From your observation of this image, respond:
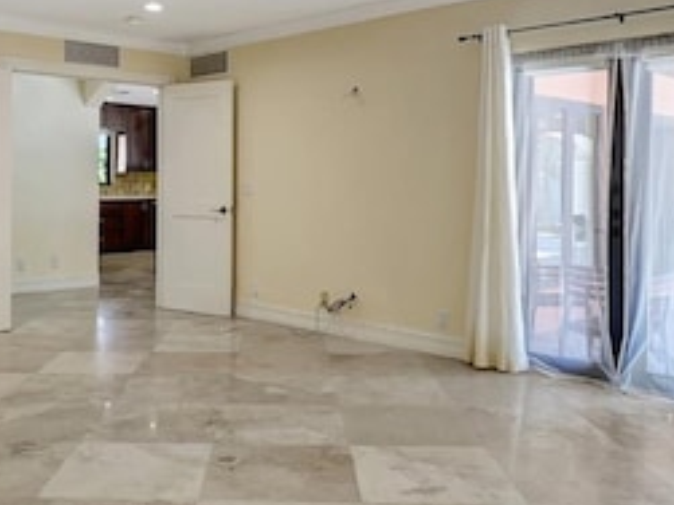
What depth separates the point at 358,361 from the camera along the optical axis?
5094mm

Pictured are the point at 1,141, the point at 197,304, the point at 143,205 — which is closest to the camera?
the point at 1,141

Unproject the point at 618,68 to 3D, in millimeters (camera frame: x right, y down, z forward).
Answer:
(1655, -1110, 4473)

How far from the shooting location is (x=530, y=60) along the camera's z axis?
189 inches

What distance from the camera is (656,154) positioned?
4400 millimetres

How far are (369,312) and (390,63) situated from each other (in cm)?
190

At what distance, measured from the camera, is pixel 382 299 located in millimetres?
5627

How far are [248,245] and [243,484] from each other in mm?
3629

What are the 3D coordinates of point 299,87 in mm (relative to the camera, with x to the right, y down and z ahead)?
(-334, -1396, 6026)

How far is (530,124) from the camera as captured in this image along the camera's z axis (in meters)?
4.86

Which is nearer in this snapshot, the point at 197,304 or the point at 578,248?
the point at 578,248

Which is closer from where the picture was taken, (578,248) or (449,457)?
(449,457)

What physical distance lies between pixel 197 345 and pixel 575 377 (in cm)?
257

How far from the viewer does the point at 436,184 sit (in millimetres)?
5270

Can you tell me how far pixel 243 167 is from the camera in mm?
6471

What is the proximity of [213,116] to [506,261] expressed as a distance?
3.01m

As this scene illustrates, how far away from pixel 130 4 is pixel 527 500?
13.7 ft

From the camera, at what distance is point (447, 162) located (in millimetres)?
5205

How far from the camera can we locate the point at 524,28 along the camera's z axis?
477 centimetres

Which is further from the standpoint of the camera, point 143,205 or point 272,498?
point 143,205

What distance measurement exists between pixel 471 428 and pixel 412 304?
172cm

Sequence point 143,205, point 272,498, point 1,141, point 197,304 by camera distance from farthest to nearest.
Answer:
point 143,205, point 197,304, point 1,141, point 272,498

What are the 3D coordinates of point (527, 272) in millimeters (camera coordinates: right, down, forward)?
(1213, 113, 4946)
